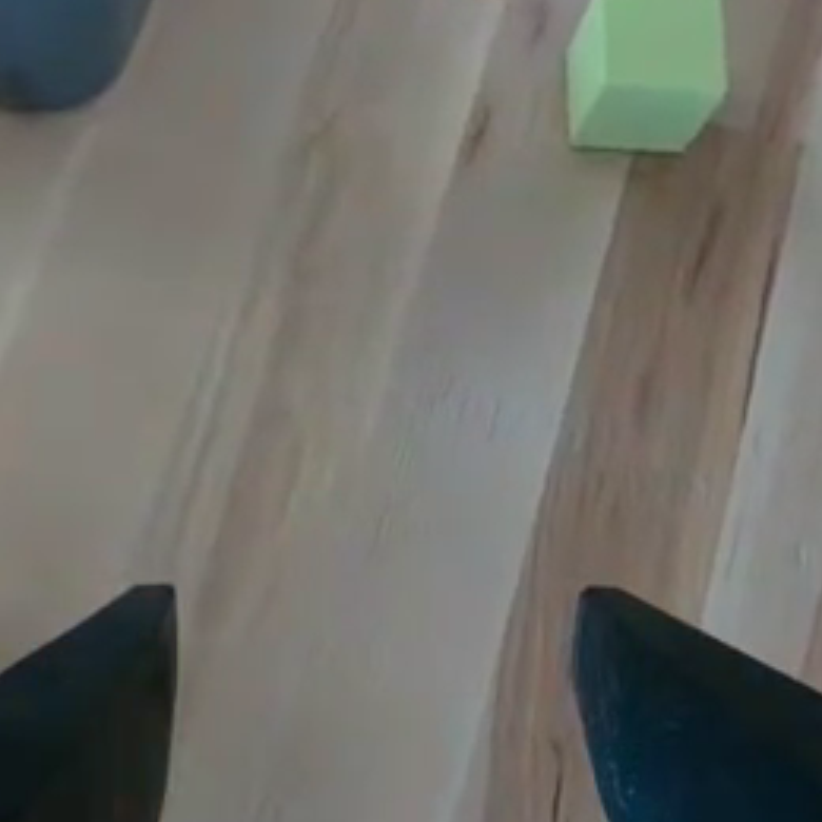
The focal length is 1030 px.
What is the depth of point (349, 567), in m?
0.242
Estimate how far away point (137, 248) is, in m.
0.259
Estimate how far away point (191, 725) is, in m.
0.232
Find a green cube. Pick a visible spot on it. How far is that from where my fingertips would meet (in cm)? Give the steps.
Where the fingertips would meet: pixel (392, 640), depth ≈ 11.0 cm
Green cube: pixel (643, 64), depth ≈ 24.5 cm
Ahead = object depth − fingertip depth = 24.5 − 11.0 = 13.5 cm
Right of the fingertips ≈ 7.3 cm
Down from the fingertips ≈ -11.4 cm
Straight-line distance = √(ahead² + right² + down²) = √(13.5² + 7.3² + (-11.4)²) = 19.1 cm
